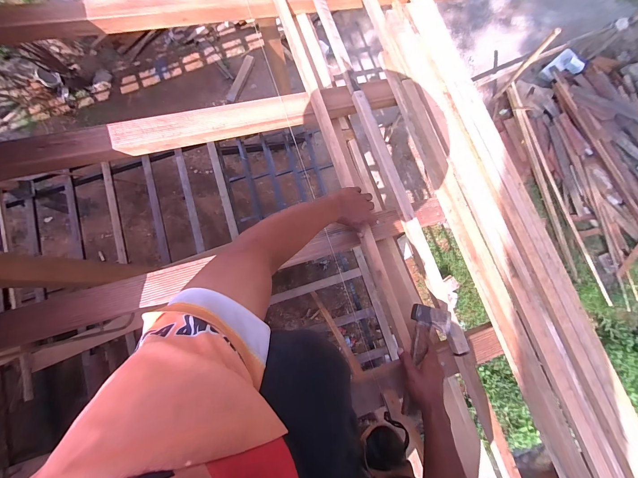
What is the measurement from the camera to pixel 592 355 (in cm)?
72.9

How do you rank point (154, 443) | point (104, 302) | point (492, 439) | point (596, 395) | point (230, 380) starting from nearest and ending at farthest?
point (154, 443)
point (230, 380)
point (104, 302)
point (492, 439)
point (596, 395)

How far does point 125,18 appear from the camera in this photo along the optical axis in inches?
31.77

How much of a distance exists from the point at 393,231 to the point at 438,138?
320 millimetres

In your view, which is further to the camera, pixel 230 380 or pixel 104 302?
pixel 104 302

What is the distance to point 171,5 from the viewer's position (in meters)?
0.865

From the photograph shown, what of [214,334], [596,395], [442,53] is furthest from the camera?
[442,53]

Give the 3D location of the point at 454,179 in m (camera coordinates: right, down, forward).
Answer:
(0.385, -0.169, 0.784)

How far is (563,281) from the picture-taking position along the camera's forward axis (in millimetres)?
761

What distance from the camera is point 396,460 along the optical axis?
50.2 cm

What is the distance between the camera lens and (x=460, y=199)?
0.766 metres

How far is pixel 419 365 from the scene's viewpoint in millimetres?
589

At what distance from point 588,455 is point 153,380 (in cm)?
101.5

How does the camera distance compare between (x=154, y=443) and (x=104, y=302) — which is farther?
(x=104, y=302)

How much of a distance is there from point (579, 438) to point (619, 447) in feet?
0.420

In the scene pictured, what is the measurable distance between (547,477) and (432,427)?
558mm

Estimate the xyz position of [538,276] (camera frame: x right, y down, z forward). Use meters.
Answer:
(0.602, 0.104, 0.756)

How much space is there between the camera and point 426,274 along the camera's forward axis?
70.4 centimetres

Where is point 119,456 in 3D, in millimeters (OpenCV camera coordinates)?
(-99, 108, 137)

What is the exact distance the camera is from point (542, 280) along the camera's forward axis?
0.755 meters

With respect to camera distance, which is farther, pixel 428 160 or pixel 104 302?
pixel 428 160

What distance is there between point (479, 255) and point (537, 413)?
40.2cm

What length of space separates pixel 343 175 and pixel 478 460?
79.5 centimetres
